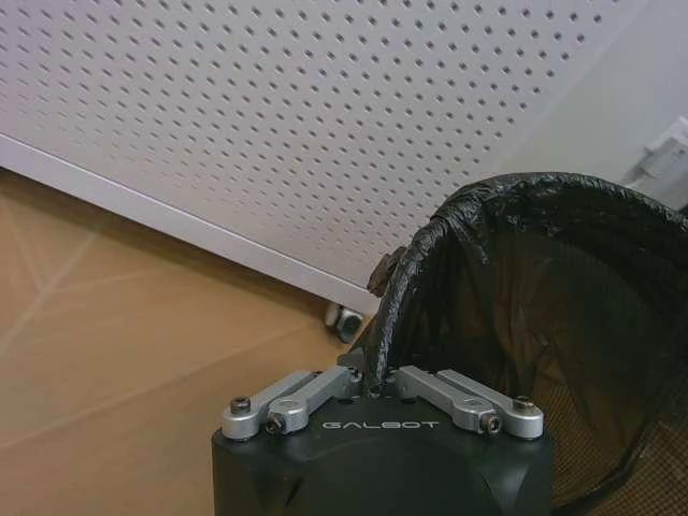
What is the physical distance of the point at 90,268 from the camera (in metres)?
0.555

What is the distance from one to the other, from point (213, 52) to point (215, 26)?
2.7 centimetres

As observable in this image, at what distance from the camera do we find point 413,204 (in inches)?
20.62

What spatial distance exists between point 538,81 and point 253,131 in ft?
1.052

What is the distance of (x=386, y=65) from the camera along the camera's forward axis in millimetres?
433

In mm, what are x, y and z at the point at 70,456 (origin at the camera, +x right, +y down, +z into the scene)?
(-262, 183, 396)

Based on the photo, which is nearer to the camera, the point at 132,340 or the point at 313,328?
the point at 132,340

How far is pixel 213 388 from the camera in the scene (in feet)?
1.701

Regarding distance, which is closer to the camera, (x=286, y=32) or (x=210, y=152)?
(x=286, y=32)

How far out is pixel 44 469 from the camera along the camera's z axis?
380 millimetres

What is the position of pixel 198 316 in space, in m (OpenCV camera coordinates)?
(-0.208, 0.074, 0.589)

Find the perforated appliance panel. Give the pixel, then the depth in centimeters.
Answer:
(270,119), 49.0 centimeters

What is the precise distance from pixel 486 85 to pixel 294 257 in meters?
0.341

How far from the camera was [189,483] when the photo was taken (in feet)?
1.417

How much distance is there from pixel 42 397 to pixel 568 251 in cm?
48.9

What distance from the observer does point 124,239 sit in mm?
619

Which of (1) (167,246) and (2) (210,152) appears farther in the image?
(1) (167,246)

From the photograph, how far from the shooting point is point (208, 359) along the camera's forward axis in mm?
545
